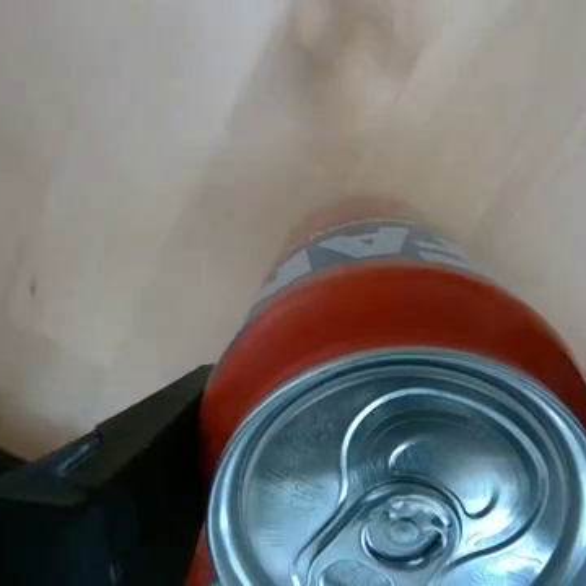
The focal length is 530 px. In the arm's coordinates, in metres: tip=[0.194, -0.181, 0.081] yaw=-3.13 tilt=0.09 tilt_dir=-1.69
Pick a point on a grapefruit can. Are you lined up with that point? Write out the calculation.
Grapefruit can: pixel (404, 466)
Spot straight below the gripper: (365, 390)
Gap right in the image: about 0.003 m
Gap up in the image: about 0.001 m
Image right, in the arm's axes = (cos(yaw), sin(yaw)) = (cos(-3.13), sin(-3.13)) = (-1.000, -0.012)
Image up, in the arm's axes = (-sin(yaw), cos(yaw)) = (0.012, -1.000)
Move = gap right * image right + gap up * image up = 0.003 * (-1.000, -0.012) + 0.001 * (0.012, -1.000) = (-0.003, -0.001) m
New position = tip + move = (0.194, -0.181) + (-0.003, -0.001) = (0.191, -0.182) m
Distance to move = sqrt((-0.003)^2 + (-0.001)^2) = 0.003 m
Lined up (within 0.02 m)? 0.003 < 0.02, so yes
